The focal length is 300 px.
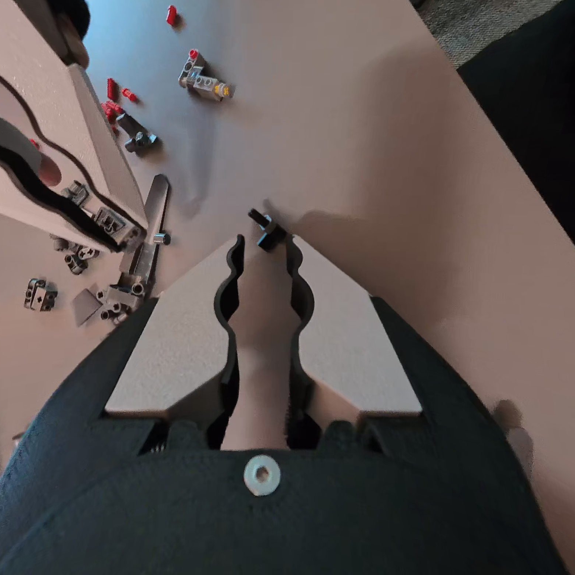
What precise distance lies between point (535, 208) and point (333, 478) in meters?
0.150

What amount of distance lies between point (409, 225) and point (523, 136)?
14.5 centimetres

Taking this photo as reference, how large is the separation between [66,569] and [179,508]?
1.5cm

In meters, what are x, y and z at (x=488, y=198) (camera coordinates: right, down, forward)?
(0.092, -0.042, 0.143)

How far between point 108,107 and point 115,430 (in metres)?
0.234

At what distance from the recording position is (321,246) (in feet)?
0.530

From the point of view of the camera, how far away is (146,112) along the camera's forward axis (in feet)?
0.639

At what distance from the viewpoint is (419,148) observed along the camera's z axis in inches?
5.93

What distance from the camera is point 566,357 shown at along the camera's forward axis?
13.4 cm

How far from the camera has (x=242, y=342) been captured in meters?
0.171

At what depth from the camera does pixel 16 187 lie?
10.0 centimetres

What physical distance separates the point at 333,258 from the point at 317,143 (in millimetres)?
66

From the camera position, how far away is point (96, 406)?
0.204 feet

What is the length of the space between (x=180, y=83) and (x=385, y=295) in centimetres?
18.3

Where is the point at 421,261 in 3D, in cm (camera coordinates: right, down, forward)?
(6.5, -1.3, 14.9)

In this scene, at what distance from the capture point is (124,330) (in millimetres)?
80

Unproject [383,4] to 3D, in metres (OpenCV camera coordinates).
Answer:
(0.052, -0.155, 0.157)

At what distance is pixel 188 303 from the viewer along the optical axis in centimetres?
9.0
